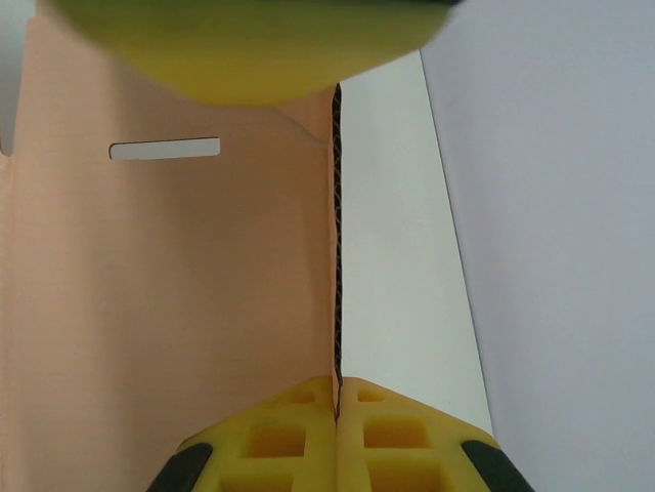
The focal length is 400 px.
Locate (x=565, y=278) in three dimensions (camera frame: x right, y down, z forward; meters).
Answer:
(0.251, 0.035, 0.422)

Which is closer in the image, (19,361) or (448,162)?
(19,361)

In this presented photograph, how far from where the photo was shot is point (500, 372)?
0.483 m

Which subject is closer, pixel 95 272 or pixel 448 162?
pixel 95 272

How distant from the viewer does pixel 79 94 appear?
0.451ft

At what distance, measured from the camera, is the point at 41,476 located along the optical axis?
0.408ft

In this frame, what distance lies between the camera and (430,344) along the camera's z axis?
0.376m

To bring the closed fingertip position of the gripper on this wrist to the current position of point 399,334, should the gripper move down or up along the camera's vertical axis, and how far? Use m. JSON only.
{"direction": "down", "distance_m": 0.039}

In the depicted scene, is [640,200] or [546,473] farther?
[546,473]

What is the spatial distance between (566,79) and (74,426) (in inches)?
18.27

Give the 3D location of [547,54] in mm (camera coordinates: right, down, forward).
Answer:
(216, -189, 394)

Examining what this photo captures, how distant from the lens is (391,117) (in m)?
0.371

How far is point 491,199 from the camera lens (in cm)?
45.5

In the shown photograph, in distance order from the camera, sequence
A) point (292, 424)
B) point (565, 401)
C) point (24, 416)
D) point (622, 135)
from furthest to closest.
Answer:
1. point (565, 401)
2. point (622, 135)
3. point (24, 416)
4. point (292, 424)

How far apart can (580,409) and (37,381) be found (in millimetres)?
498

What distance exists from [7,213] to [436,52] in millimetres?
450

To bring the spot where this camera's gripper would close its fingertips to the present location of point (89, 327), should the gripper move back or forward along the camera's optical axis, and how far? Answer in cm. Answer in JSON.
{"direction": "forward", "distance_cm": 3.8}

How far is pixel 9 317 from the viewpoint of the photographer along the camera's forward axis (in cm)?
12.7

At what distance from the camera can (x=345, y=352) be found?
276mm

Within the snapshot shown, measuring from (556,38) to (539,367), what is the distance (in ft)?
1.142

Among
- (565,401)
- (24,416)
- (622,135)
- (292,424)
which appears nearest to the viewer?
(292,424)

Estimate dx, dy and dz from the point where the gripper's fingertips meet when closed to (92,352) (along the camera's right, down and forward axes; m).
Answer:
(-0.079, 0.000, 0.037)

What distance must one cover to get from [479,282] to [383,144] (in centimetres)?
22.8

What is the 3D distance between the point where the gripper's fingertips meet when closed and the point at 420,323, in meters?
0.287

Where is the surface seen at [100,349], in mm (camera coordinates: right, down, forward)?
(-76, 34, 131)

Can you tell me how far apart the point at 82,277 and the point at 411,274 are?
0.924ft

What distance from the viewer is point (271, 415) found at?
7.3cm
